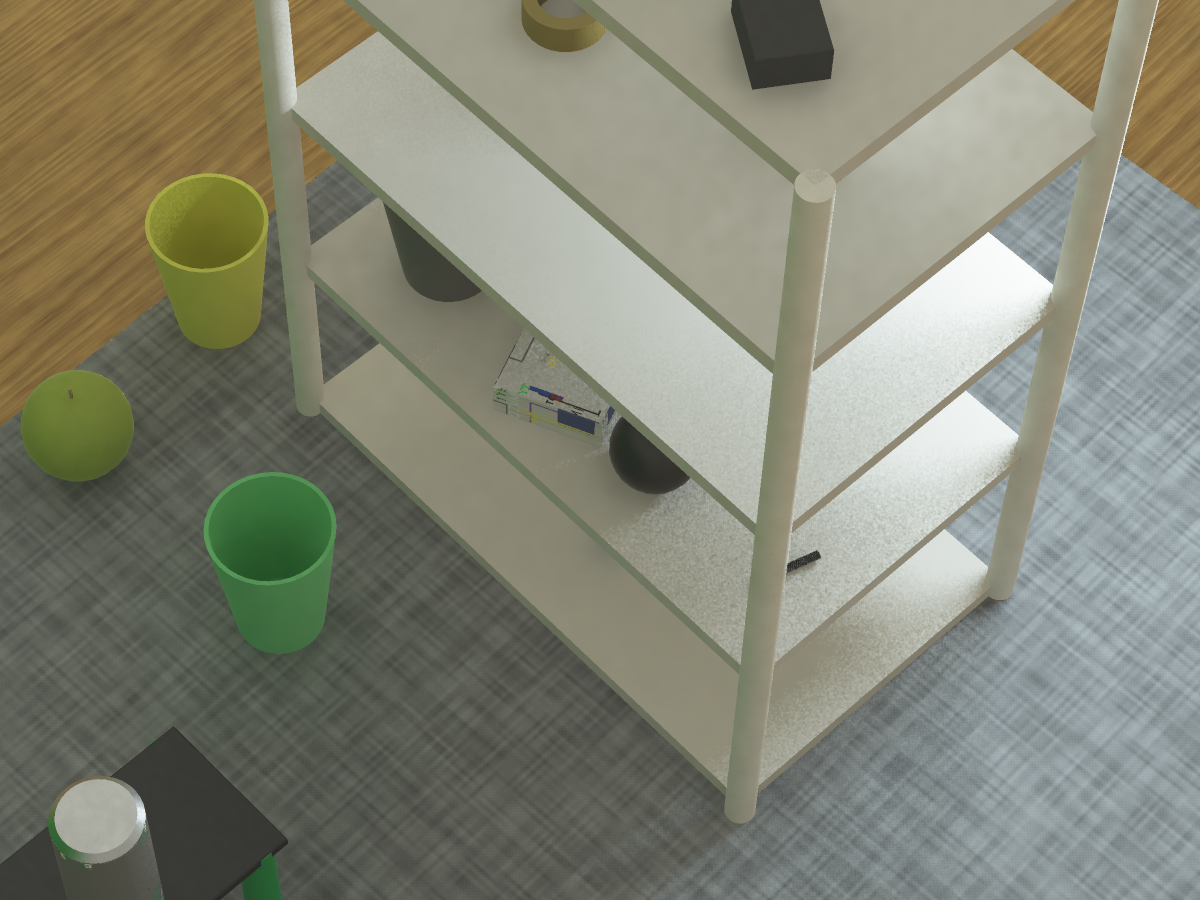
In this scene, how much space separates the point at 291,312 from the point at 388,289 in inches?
3.39

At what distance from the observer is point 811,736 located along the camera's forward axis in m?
2.147

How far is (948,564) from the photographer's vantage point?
2.219 meters

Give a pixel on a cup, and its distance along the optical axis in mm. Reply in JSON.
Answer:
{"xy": [273, 547], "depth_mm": 2188}

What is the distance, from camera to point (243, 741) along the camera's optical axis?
7.058 feet

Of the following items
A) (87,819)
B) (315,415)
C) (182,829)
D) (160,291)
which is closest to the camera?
(87,819)

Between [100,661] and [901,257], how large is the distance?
0.692 metres

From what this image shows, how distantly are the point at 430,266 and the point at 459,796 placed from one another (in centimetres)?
34.2

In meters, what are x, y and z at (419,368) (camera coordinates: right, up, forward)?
(-0.114, 0.052, 2.101)

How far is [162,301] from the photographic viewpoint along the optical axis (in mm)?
2338

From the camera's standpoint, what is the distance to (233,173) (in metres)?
3.153

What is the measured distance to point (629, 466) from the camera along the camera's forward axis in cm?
201.8

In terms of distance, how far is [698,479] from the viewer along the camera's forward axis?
187.6 centimetres

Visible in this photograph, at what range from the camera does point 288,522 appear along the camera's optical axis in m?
2.166

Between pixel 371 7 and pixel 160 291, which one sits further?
pixel 160 291

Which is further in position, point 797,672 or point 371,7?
point 797,672

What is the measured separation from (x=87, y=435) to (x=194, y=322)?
12.9 cm

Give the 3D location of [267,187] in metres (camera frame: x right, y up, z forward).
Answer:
(-0.315, 0.249, 3.145)
